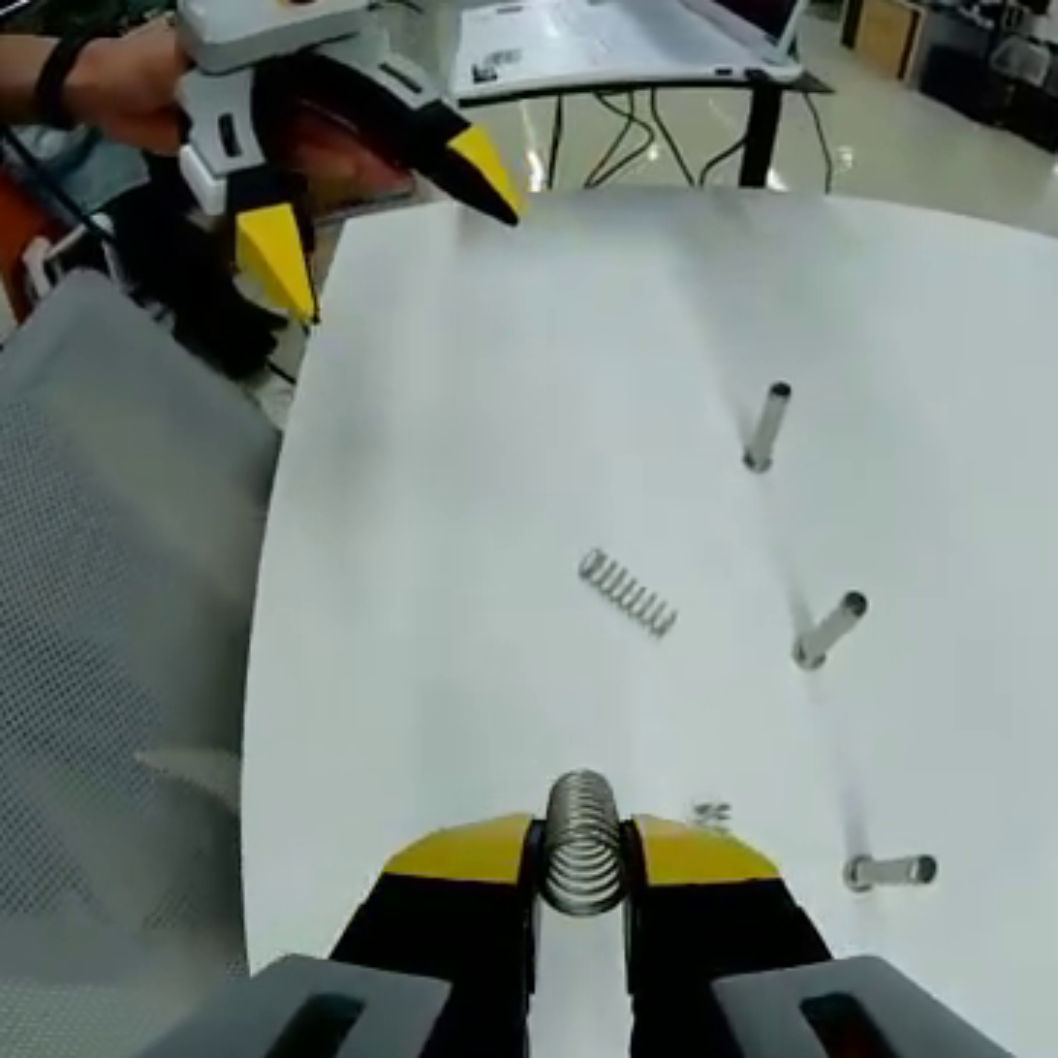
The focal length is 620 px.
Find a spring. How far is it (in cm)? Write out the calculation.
Position in the image: (600, 571)
Endpoints: (586, 559), (670, 626)
Size in pixels = √((670 − 586)² + (626 − 559)²) = 107 px
Real size ≈ 5.2 cm
Depth = focal length × real size / size in pixels = 620 × 5.2 / 107 = 30.1 cm
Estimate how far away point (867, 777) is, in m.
0.243
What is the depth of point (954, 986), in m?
0.187
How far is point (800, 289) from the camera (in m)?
0.414
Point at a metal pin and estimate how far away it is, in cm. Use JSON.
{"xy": [853, 606], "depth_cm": 22.4}
